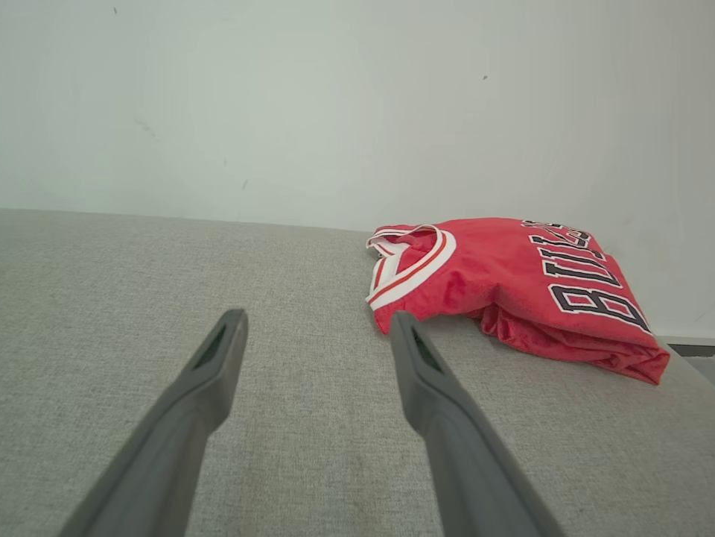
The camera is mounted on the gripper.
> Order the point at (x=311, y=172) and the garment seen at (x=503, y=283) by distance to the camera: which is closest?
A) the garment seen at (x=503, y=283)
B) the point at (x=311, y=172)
A
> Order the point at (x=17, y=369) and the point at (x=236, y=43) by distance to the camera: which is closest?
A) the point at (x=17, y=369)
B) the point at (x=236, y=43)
A
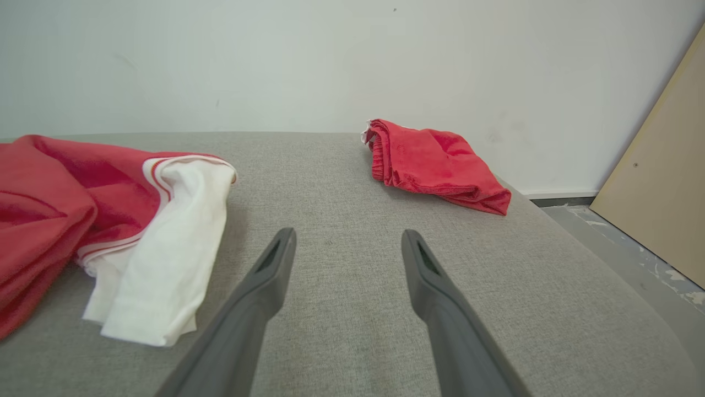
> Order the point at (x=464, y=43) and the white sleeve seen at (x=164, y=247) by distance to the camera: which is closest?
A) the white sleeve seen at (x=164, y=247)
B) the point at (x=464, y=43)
A
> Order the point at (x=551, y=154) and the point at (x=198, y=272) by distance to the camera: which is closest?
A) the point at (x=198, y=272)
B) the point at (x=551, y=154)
A
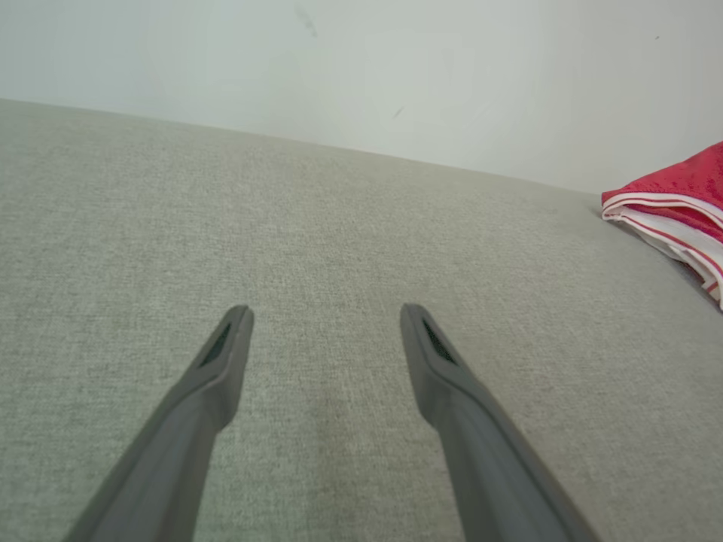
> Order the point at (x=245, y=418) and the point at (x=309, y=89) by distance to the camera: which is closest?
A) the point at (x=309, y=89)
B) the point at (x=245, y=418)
B
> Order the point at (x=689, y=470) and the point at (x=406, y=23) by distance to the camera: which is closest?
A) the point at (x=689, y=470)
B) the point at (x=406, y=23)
A
